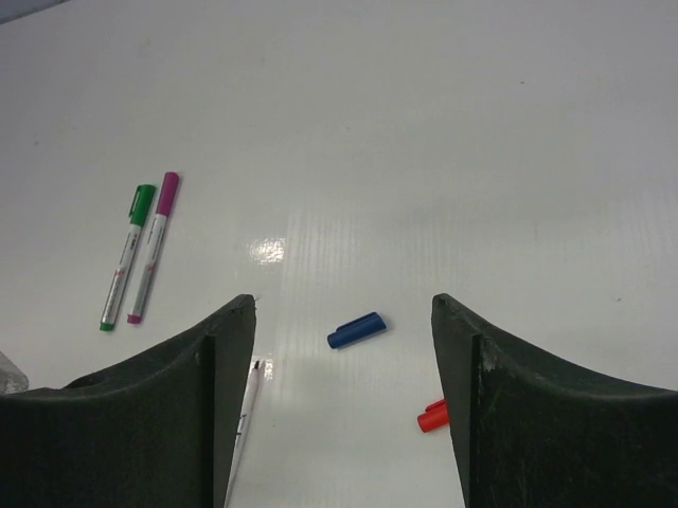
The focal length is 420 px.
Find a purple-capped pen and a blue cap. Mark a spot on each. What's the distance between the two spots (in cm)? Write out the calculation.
Purple-capped pen: at (171, 184), depth ≈ 38.4 cm
Blue cap: at (371, 323), depth ≈ 28.1 cm
Difference across the image ≈ 21.2 cm
Depth difference = 38.4 - 28.1 = 10.3 cm
Straight-line distance = sqrt(difference across the image^2 + depth difference^2) = sqrt(21.2^2 + 10.3^2) = 23.6 cm
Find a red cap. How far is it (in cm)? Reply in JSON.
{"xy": [436, 417], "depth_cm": 25.1}
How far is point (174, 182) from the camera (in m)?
0.386
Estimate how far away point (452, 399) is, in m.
0.122
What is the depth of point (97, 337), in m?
0.375
